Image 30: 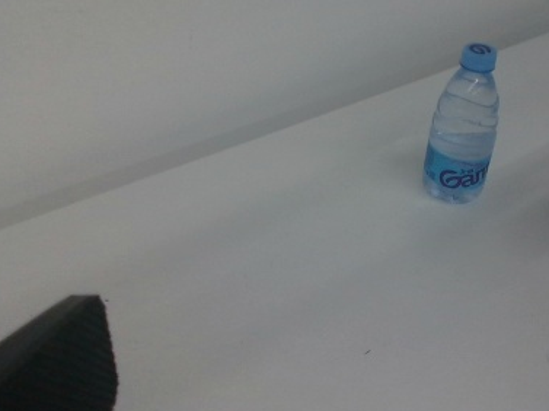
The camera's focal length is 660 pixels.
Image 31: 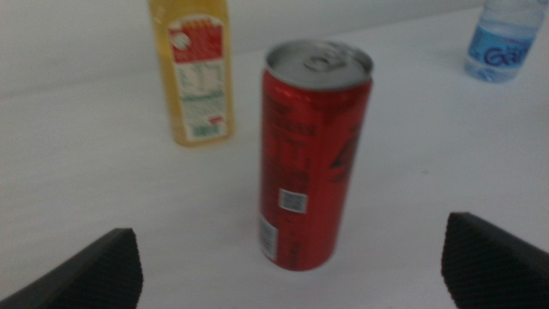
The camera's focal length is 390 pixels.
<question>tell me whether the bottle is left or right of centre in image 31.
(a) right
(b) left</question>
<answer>a</answer>
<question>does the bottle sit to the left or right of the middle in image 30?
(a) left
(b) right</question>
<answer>b</answer>
